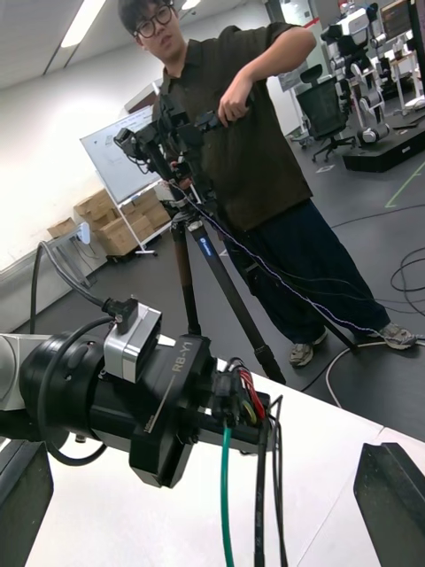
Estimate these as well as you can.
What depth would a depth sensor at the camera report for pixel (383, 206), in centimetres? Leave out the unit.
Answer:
285
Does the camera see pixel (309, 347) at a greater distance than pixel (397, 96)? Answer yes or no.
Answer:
no
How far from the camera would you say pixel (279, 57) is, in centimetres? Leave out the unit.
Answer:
101
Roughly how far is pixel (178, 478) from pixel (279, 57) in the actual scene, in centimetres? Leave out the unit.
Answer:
112
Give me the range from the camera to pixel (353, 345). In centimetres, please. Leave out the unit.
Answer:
166
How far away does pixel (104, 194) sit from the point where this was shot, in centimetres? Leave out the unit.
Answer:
496
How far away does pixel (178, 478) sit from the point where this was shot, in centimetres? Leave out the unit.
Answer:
26
